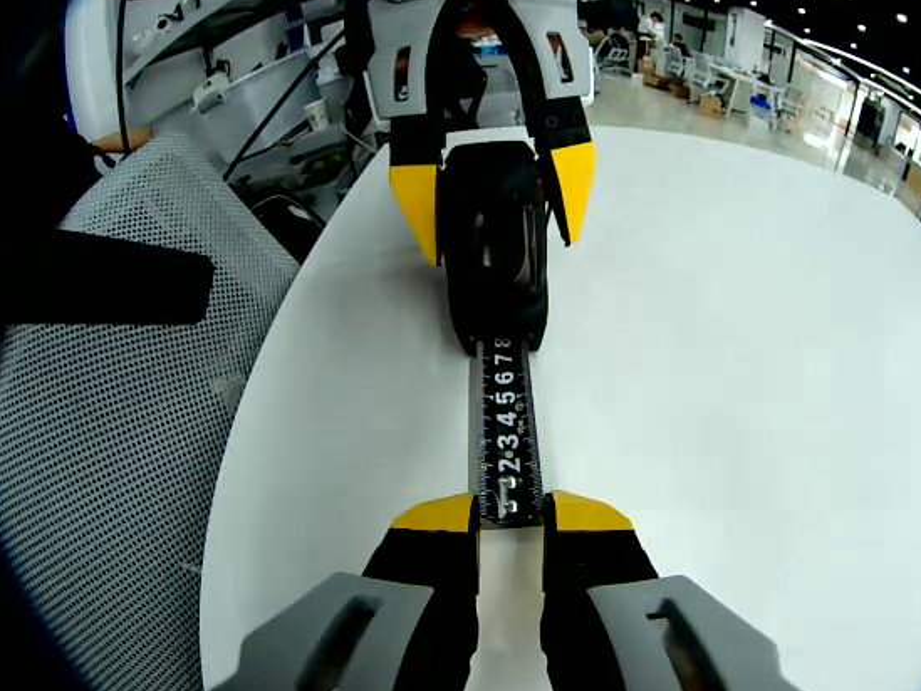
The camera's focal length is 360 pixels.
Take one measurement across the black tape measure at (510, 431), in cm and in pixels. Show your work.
Physical size: about 2.3 cm
Opposite edges: (477, 433), (536, 430)
Size in pixels = sqrt((536 - 477)^2 + (433 - 430)^2) = 59 px
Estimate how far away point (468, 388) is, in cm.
16.5
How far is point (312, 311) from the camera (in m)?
0.205
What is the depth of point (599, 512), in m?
0.084
